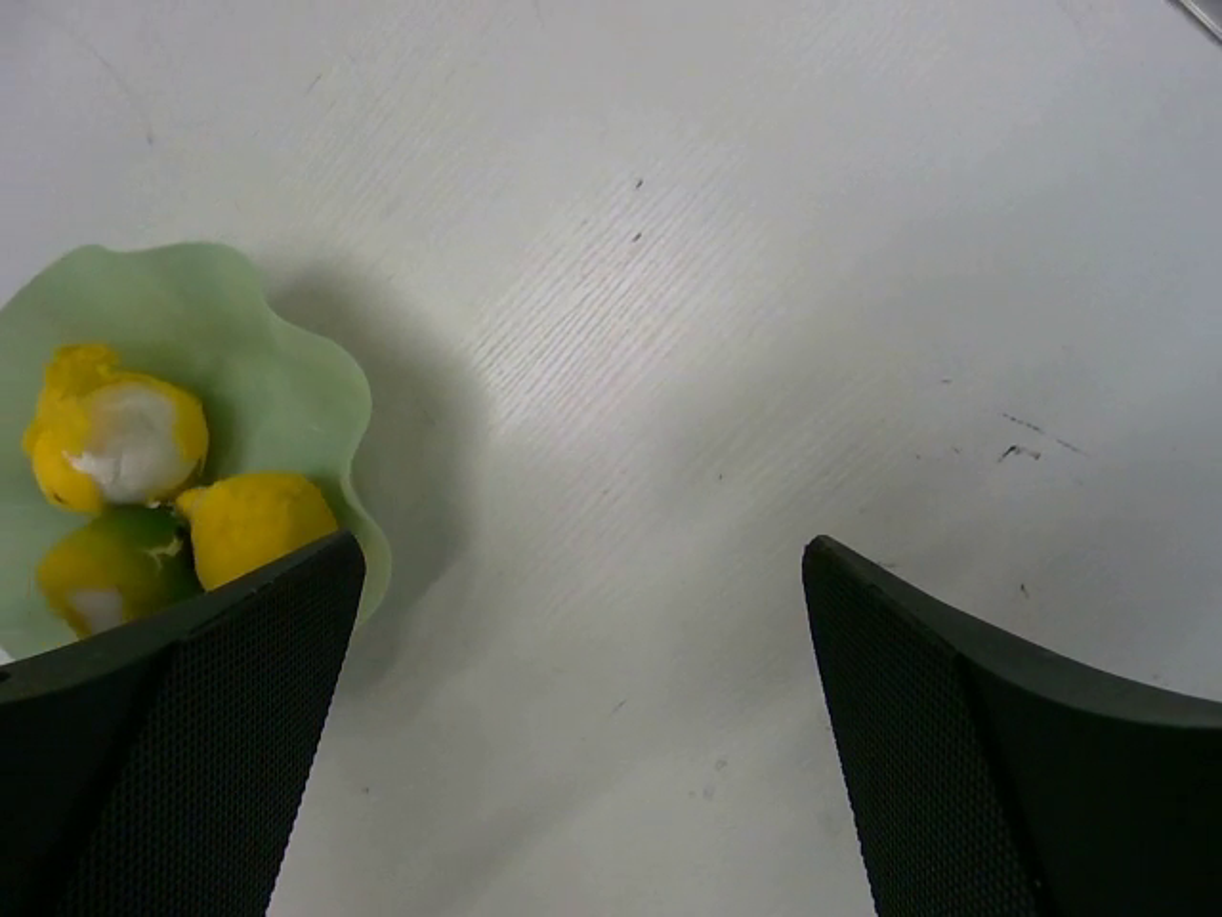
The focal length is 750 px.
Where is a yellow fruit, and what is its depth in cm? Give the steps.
Position in the image: (249, 520)
Opposite edges: (192, 543), (317, 491)
Apparent size = sqrt((317 - 192)**2 + (543 - 491)**2) = 135 px
Real size ~ 5.8 cm
Distance = focal length * real size / apparent size = 750 * 5.8 / 135 = 32.2 cm
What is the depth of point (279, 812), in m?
0.117
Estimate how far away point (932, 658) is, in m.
0.088
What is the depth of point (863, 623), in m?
0.113
